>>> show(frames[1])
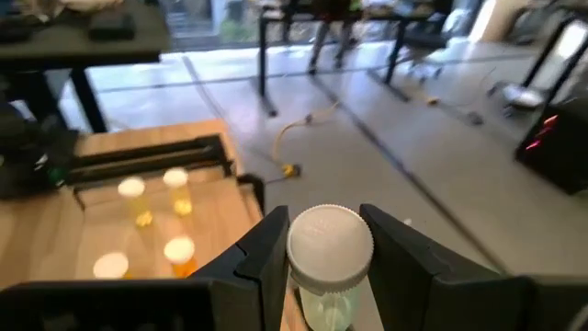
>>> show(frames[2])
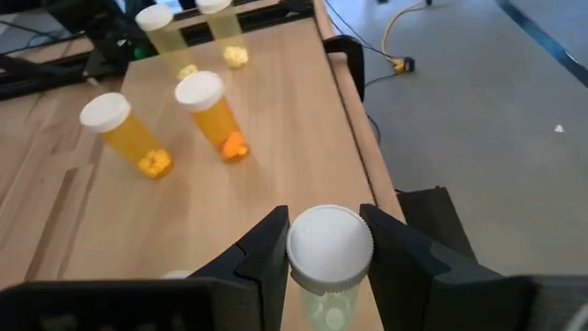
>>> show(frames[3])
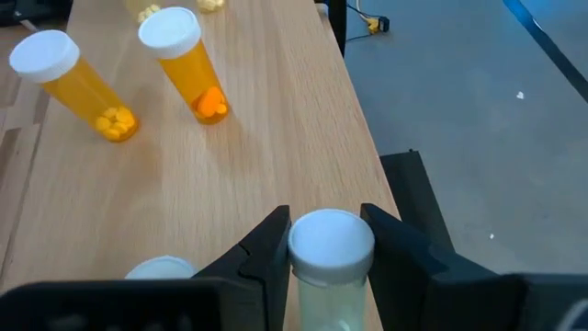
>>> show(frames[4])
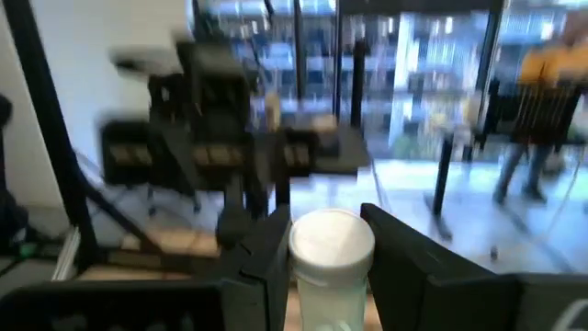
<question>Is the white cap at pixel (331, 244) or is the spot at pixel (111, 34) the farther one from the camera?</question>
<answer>spot at pixel (111, 34)</answer>
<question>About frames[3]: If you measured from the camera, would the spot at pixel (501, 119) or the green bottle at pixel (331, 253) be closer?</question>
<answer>green bottle at pixel (331, 253)</answer>
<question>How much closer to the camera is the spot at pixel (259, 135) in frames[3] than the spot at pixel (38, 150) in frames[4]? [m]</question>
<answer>2.36</answer>
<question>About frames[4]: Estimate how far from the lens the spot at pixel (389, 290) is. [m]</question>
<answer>0.08</answer>
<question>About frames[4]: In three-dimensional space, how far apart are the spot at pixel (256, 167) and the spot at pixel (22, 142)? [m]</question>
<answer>3.24</answer>
